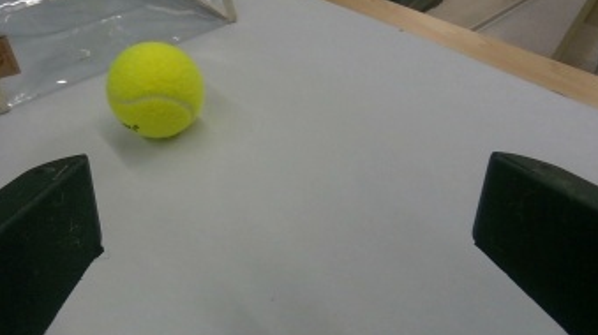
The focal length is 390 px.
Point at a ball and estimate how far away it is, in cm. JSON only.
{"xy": [154, 89], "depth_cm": 24.2}
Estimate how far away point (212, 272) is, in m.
0.209
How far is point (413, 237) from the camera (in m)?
0.223
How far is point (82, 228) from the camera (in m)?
0.078
